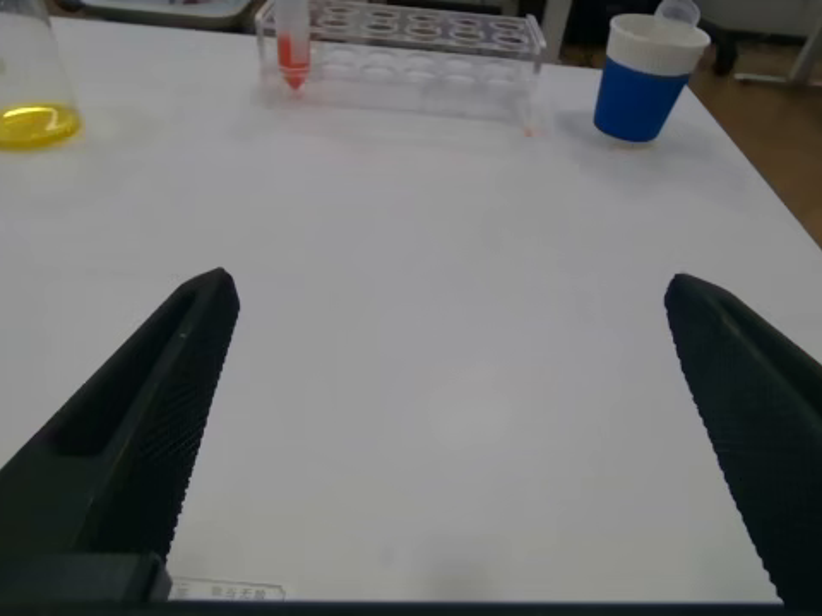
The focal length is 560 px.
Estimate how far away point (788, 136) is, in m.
2.275
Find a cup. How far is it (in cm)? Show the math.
Position in the image: (656, 45)
Edge pixels: (604, 69), (682, 88)
Span in pixels = √((682 − 604)² + (88 − 69)²) = 80 px
True span ≈ 6.4 cm
Distance from the camera = focal length × true span / span in pixels = 560 × 6.4 / 80 = 44.8 cm
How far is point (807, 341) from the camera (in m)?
0.329
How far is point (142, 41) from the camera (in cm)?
58.1
